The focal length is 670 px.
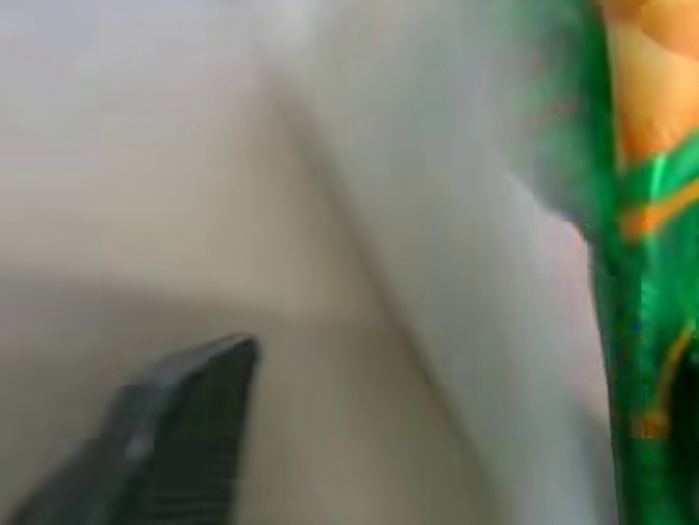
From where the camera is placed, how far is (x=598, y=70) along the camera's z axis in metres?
0.078

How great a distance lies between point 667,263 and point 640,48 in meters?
0.025

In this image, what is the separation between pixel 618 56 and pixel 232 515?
0.074 meters

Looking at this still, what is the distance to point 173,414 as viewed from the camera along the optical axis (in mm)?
73

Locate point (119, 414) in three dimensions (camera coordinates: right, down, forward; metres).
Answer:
(-0.024, 0.016, 0.071)

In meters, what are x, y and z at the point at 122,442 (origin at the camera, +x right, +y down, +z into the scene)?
(-0.022, 0.018, 0.068)

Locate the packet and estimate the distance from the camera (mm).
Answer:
(696, 151), 72 mm

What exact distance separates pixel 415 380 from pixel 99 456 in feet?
0.196

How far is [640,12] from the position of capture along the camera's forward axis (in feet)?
0.232

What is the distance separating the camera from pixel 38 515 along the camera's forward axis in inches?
2.47

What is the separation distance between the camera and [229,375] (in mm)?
87

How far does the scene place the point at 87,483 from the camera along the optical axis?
64 mm

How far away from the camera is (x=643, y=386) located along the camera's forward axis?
0.083 m

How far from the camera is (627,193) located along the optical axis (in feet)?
0.248
